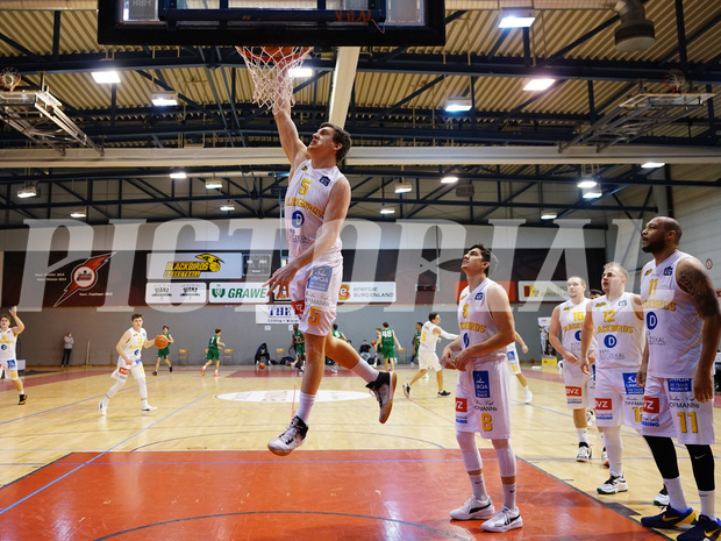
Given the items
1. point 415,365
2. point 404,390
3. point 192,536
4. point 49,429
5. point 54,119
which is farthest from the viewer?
point 415,365

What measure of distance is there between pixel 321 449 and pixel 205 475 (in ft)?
5.95

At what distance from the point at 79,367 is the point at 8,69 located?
19.1m

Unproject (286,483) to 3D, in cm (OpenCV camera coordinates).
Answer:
(-76, 217, 547)

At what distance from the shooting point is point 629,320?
19.2ft

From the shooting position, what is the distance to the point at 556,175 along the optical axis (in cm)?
2430

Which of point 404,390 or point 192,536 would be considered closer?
point 192,536

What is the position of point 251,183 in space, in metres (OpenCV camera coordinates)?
(-5.60, -4.49, 27.47)

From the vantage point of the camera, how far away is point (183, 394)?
47.1ft

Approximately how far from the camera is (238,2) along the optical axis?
14.2 ft

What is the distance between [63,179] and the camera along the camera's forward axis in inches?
868

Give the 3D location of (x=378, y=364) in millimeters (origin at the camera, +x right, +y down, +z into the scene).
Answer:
(857, 4536, 25875)

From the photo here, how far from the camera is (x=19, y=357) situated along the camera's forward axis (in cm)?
2754

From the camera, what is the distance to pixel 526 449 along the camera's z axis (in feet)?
24.3

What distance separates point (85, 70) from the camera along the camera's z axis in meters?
12.0

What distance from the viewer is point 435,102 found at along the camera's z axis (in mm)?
16802

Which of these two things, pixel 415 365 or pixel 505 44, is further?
pixel 415 365

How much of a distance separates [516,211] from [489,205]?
419 centimetres

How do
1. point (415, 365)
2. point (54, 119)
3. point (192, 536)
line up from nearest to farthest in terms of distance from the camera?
point (192, 536)
point (54, 119)
point (415, 365)

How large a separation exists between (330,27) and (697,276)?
347 cm

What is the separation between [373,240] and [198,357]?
11206 mm

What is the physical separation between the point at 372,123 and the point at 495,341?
15.2m

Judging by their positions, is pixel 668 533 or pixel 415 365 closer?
pixel 668 533
